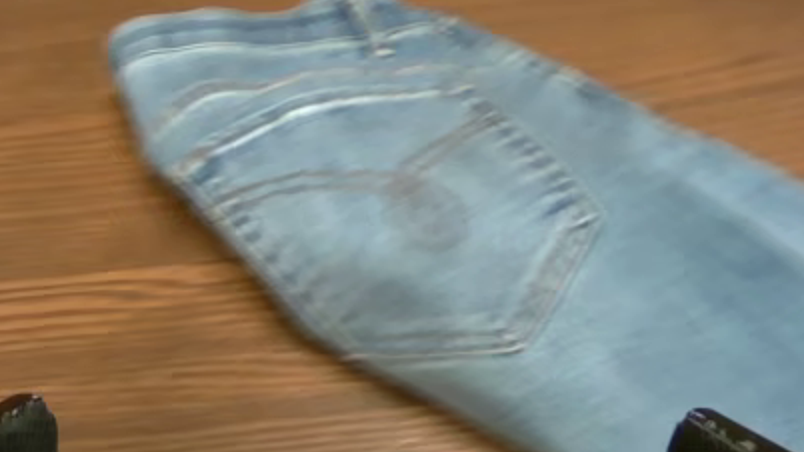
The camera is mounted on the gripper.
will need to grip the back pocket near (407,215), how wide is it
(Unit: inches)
4.8 in or so.
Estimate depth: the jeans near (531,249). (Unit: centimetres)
The depth is 22.5 cm.
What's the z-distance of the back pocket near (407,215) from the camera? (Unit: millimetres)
The back pocket near (407,215) sits about 238 mm away.
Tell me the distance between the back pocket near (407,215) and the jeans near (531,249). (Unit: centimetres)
roughly 4.6 cm
